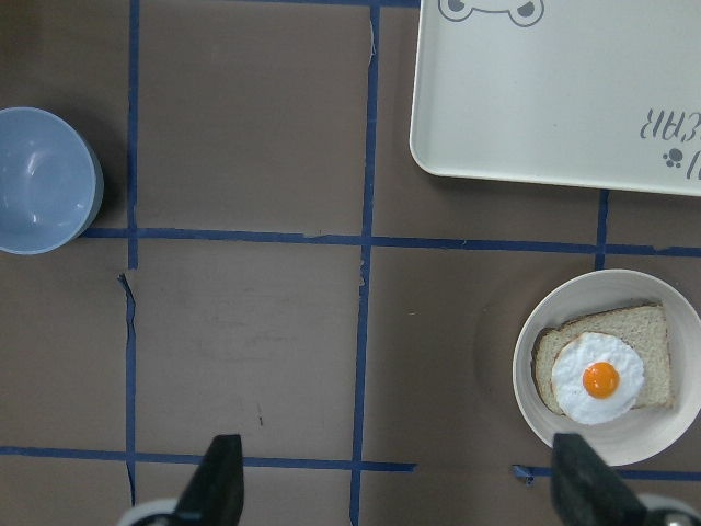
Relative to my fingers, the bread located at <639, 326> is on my right.
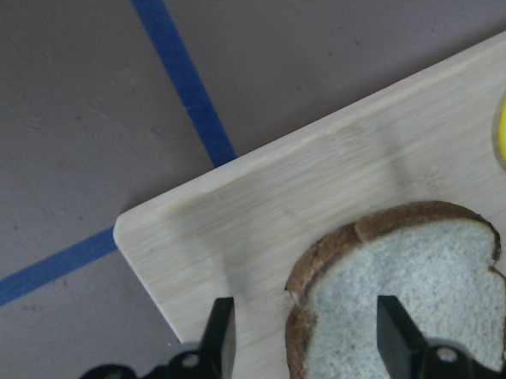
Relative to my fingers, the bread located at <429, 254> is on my right.
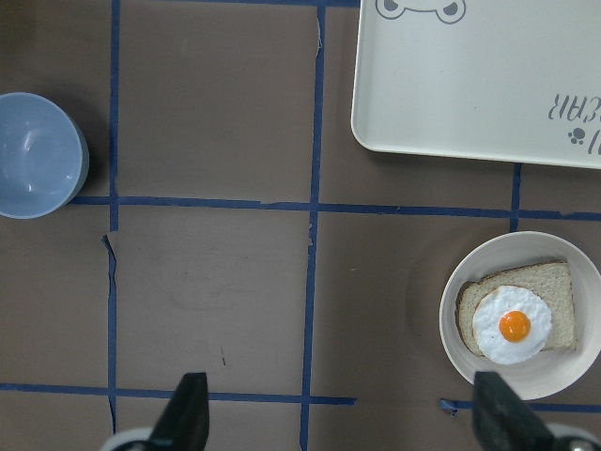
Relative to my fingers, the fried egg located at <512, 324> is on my right.
